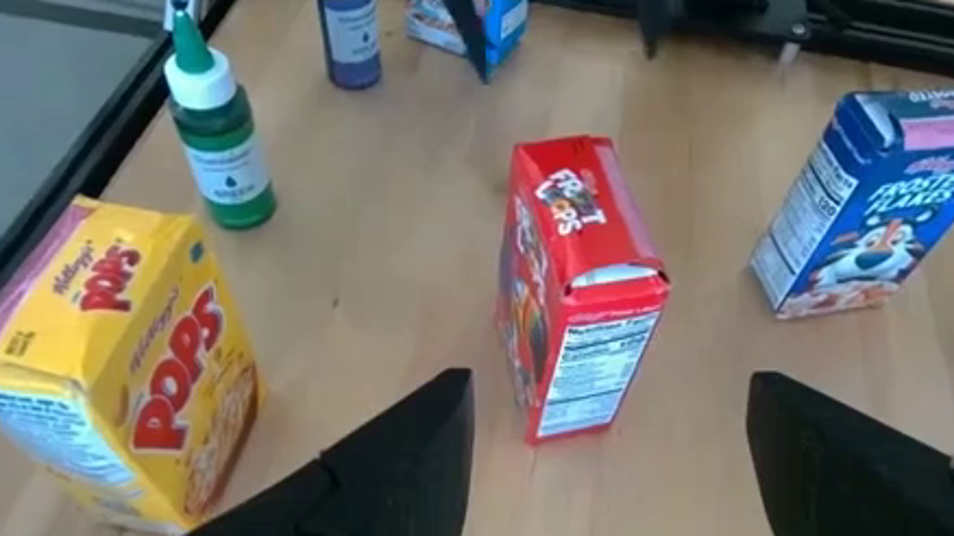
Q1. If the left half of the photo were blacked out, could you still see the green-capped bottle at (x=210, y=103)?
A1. no

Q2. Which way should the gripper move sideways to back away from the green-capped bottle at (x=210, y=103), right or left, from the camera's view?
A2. right

